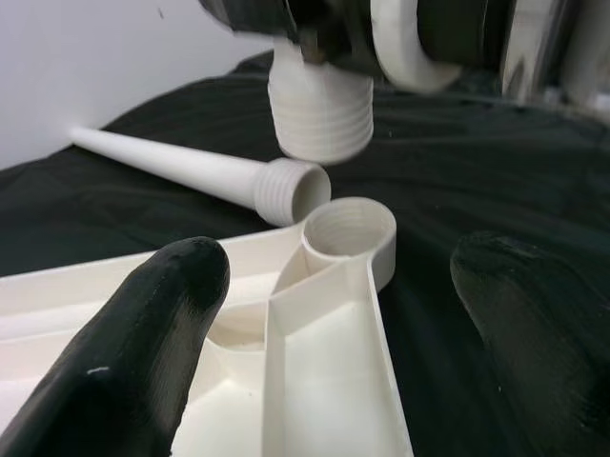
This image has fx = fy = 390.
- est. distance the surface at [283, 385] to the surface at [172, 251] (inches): 5.5
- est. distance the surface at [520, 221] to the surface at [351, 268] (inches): 5.9
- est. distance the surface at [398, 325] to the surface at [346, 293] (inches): 1.5
